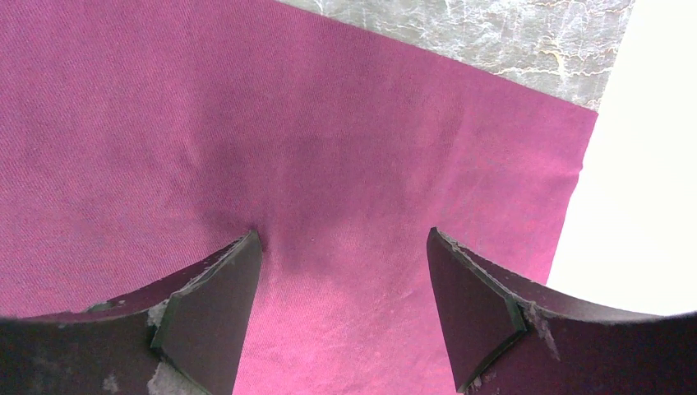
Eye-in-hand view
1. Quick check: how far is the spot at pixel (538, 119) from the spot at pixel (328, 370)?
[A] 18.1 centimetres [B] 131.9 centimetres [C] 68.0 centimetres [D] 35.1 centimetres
[A]
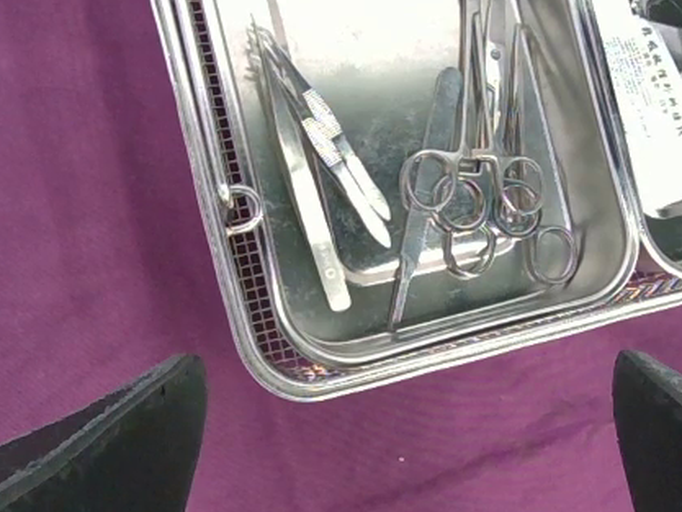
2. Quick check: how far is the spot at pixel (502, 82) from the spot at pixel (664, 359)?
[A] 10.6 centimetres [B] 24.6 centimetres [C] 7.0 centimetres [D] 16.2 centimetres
[D]
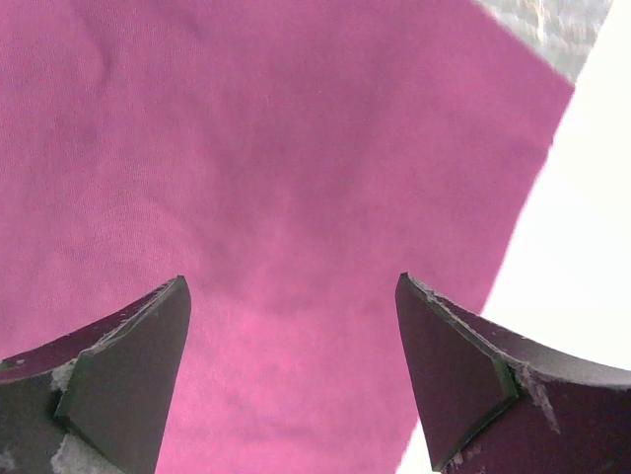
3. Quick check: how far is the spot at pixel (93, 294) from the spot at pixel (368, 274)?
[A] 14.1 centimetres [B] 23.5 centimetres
[A]
